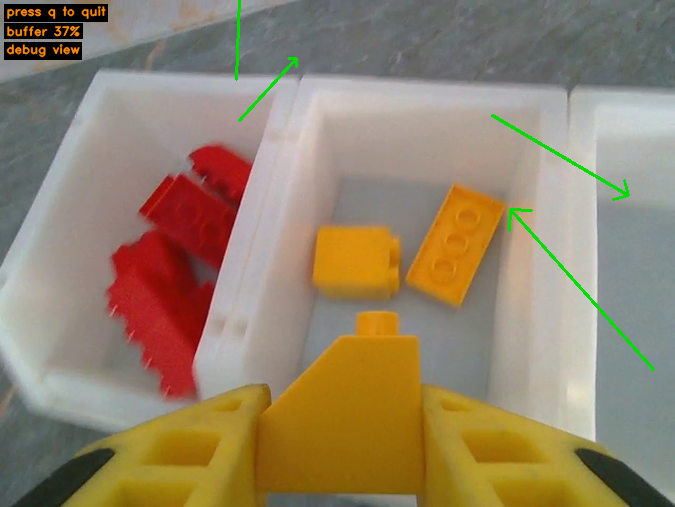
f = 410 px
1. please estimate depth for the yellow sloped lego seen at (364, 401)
0.081 meters.
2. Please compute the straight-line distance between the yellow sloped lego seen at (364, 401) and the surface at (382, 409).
0.004 meters.
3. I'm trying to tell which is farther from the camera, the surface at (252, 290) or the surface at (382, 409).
The surface at (252, 290).
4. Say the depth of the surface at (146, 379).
0.238 meters.
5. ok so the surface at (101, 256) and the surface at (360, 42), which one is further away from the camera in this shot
The surface at (360, 42).
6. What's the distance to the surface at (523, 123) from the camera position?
0.183 meters.
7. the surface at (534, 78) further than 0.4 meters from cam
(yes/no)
No.
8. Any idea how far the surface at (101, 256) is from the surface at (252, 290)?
0.125 meters.
